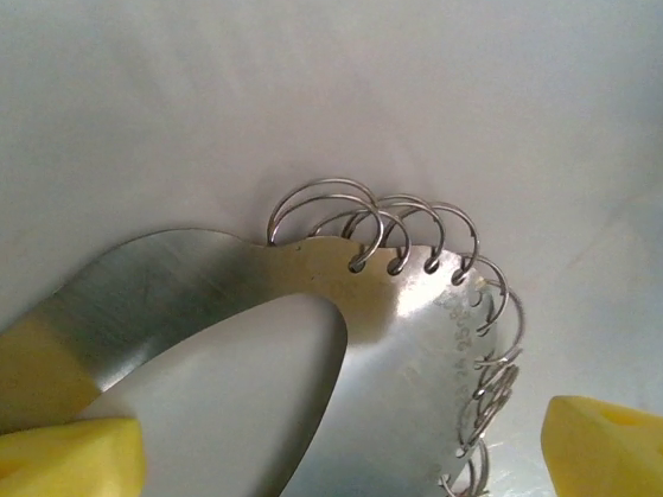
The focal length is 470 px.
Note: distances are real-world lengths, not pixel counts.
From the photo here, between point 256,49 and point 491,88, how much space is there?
0.058 metres

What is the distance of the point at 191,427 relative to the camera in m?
0.095

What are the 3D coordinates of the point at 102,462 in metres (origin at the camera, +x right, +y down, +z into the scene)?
(-0.039, 0.036, 0.079)

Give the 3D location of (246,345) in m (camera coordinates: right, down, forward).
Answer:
(-0.018, 0.020, 0.096)

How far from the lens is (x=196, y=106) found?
3.04 inches

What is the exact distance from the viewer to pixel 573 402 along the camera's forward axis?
85 millimetres

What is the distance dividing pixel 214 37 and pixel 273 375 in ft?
0.221

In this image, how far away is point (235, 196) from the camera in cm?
8.5

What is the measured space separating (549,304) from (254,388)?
9.7 cm

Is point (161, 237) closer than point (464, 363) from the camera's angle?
Yes

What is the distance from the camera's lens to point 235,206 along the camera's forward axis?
86 millimetres

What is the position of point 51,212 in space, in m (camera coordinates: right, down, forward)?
(-0.043, -0.005, 0.071)

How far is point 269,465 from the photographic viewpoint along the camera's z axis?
10.7cm

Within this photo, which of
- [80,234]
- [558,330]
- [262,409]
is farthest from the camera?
[558,330]

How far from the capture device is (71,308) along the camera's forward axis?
0.252 feet

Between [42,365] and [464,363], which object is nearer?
[42,365]

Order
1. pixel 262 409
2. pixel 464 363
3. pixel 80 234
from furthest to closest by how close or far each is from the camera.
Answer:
pixel 464 363 → pixel 262 409 → pixel 80 234

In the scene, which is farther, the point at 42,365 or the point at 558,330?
the point at 558,330

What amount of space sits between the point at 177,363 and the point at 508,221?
3.53 inches

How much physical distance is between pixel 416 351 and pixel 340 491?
41 mm

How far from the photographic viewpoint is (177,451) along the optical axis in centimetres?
9.4

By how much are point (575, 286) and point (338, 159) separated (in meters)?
0.101

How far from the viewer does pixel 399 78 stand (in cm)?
9.6
